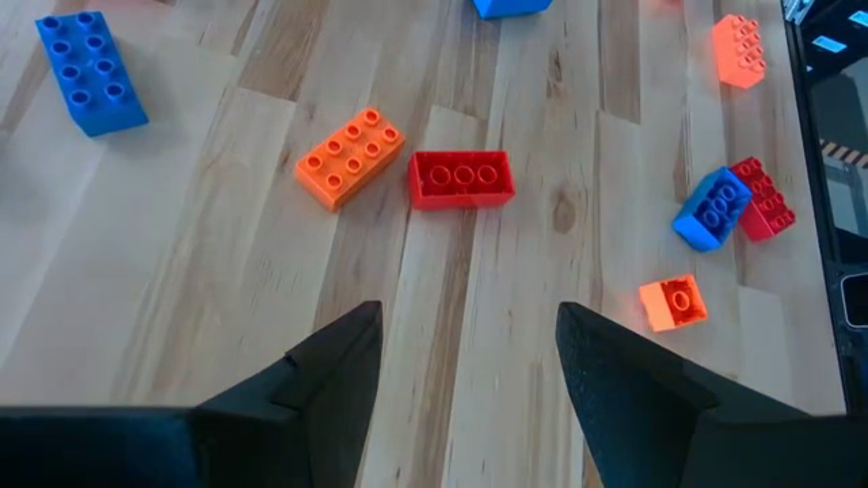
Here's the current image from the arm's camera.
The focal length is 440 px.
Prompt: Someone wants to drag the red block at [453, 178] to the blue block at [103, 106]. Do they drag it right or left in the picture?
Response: Left

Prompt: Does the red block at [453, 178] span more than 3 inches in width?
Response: Nope

